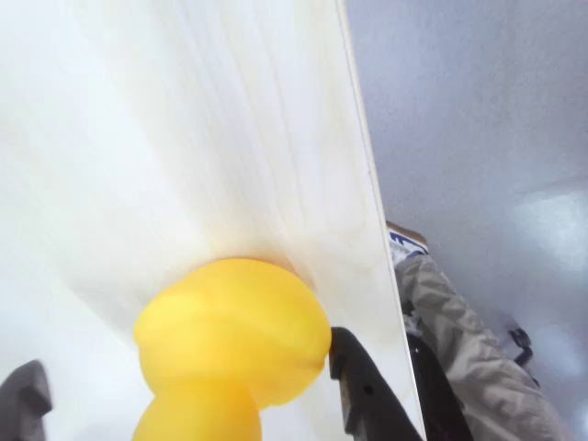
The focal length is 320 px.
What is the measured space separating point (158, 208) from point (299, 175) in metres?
0.06

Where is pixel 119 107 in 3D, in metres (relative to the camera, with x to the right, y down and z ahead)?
(-0.050, -0.045, 0.108)

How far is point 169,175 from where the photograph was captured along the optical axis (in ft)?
0.38

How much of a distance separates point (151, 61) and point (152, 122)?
1.9cm

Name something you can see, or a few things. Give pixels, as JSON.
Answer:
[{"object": "yellow duck", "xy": [234, 332]}]

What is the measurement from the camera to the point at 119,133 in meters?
0.11

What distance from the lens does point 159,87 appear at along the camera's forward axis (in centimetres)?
10.6

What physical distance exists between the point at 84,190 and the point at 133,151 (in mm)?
25

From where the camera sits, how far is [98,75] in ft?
0.34

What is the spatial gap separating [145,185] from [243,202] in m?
0.04

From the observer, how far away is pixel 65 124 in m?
0.11

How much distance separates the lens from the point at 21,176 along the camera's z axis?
11.6 centimetres

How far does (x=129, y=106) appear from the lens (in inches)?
4.27

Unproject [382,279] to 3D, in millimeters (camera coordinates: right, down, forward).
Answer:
(48, 16, 135)

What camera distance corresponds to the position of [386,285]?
0.446 feet
